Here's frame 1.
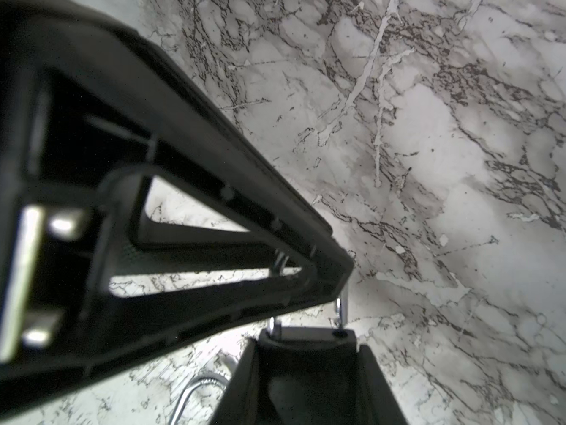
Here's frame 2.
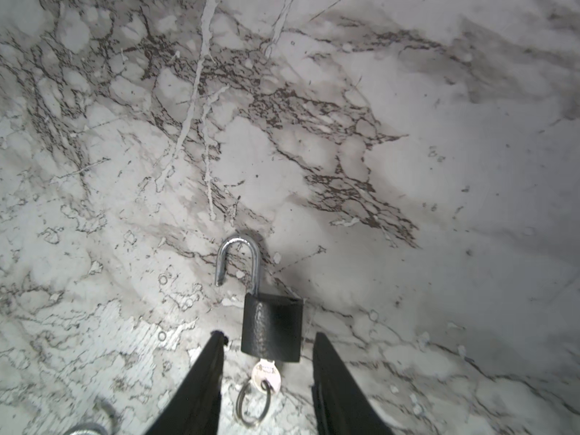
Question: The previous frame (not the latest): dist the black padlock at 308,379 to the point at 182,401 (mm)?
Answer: 113 mm

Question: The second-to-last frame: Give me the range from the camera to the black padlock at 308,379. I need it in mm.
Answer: 87 mm

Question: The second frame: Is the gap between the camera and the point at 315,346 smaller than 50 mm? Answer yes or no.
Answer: No

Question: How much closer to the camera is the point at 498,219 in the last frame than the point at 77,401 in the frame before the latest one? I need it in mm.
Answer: 44 mm

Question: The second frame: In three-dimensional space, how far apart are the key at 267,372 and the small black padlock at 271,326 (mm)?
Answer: 28 mm

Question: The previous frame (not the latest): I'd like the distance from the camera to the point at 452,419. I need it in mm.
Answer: 138 mm

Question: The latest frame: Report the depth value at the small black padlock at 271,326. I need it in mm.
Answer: 129 mm

